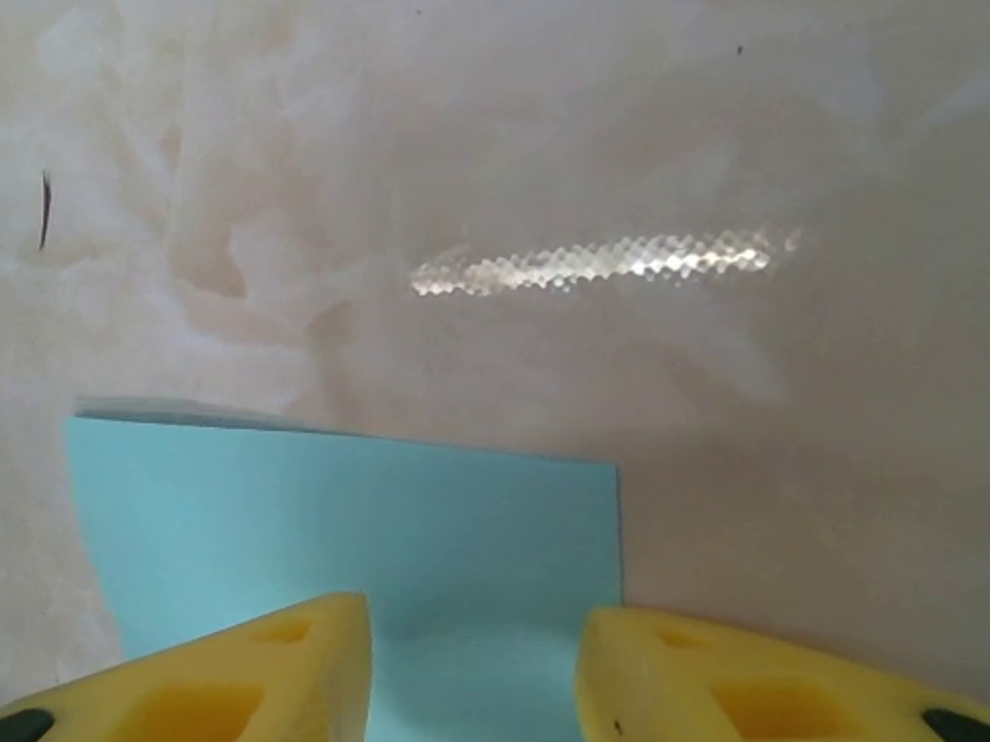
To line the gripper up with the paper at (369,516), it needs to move 16 mm left.
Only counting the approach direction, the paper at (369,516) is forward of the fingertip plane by 15 mm.
